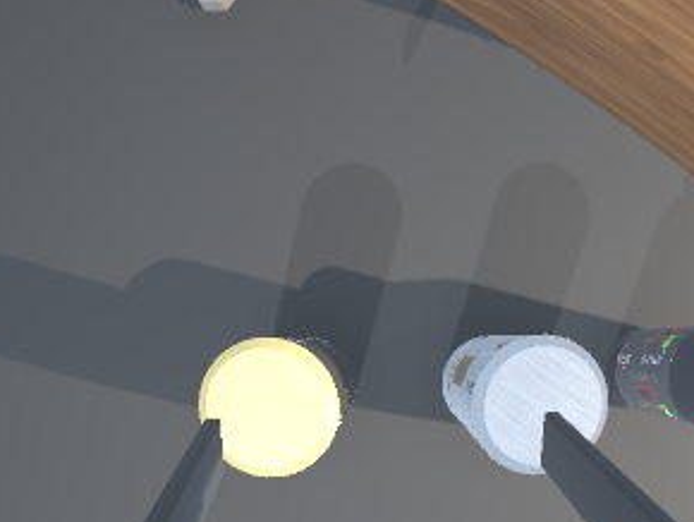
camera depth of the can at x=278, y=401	22.6 cm
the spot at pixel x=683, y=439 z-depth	33.9 cm
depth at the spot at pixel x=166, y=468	35.8 cm
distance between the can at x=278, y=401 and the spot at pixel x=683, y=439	26.2 cm
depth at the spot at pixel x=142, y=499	35.6 cm
